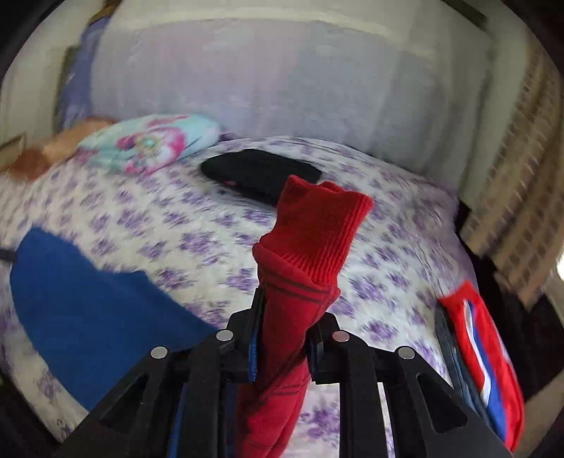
The red cuffs at (310,243) lies at roughly 8.7 centimetres from the camera.
Between the point at (116,326) and the point at (350,416), the one that comes first in depth is the point at (350,416).
The point at (353,251) and the red cuffs at (310,243) are 39.8 centimetres apart.
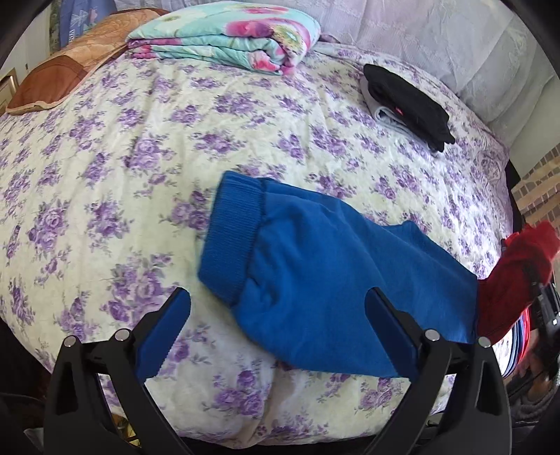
The purple-flowered quilted bedspread at (140,147) lies at roughly 21.0 centimetres from the camera.
Between the point at (183,142) and the point at (433,92), the one that comes first in depth is the point at (183,142).
The purple-flowered quilted bedspread at (140,147) and the point at (194,333) are 21.8 centimetres apart.
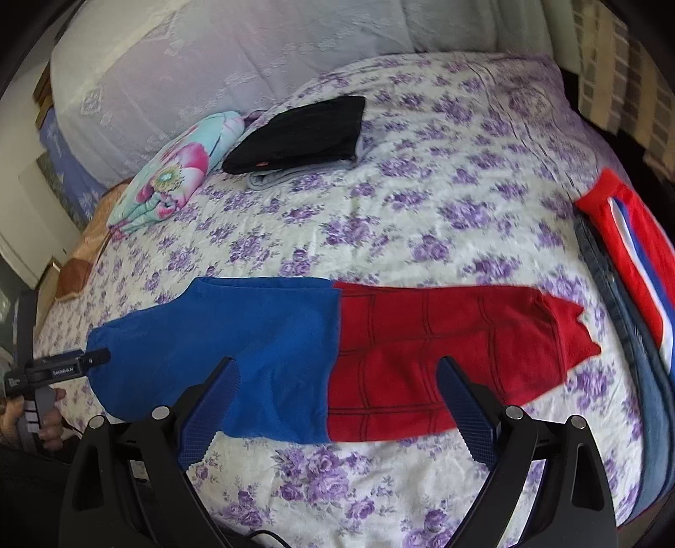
The bed at (422,202) lies at roughly 33.1 centimetres from the camera.
Between the blue-and-red pants at (342,359) and the point at (463,385), the one that comes first in depth is the point at (463,385).
The point at (528,252) and the bed at (422,202) are 15.8 centimetres apart.
